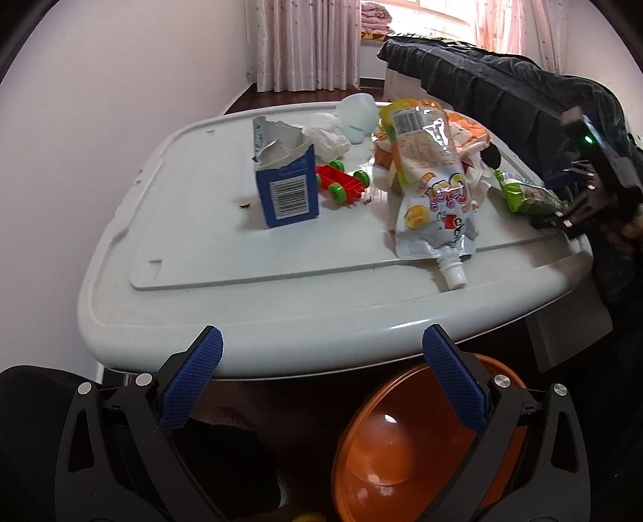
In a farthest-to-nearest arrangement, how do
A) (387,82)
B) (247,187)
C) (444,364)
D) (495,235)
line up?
1. (387,82)
2. (247,187)
3. (495,235)
4. (444,364)

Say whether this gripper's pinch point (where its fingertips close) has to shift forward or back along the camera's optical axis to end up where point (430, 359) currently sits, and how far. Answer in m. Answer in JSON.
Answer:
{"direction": "back", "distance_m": 0.032}

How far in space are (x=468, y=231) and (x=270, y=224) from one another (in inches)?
6.77

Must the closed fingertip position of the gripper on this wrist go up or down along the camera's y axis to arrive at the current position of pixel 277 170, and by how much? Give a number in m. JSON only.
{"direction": "up", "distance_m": 0.102}

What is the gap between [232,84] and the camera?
121.5cm

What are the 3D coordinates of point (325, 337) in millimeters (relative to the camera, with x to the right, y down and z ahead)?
(1, 48, 152)

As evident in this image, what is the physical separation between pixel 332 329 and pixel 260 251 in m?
0.091

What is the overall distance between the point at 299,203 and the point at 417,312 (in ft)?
0.418

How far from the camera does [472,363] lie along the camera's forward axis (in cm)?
7.3

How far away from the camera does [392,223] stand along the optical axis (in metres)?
0.219

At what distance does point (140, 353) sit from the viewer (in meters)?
0.142

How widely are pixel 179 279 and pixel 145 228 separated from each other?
0.101m

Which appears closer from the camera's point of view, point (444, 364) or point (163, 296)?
point (444, 364)

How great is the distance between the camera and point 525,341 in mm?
389

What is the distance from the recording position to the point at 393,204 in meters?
0.237

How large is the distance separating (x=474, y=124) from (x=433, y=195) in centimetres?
16.0

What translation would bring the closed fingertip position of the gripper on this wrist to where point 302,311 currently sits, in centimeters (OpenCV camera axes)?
(-1.4, 0.0, 3.8)

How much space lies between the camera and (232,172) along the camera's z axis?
279 millimetres

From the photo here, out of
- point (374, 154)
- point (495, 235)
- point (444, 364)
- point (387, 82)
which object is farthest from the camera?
point (387, 82)

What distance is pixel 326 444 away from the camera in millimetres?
379

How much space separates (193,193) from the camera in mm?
256

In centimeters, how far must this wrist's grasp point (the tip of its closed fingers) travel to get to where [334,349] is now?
3.0

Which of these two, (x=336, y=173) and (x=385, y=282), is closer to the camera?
(x=385, y=282)

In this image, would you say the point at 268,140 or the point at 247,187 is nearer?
the point at 268,140

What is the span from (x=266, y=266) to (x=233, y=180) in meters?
0.139

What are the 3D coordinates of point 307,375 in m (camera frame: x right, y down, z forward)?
(-0.011, 0.076, 0.153)

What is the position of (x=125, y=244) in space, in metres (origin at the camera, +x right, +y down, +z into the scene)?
(-0.219, -0.018, 0.209)
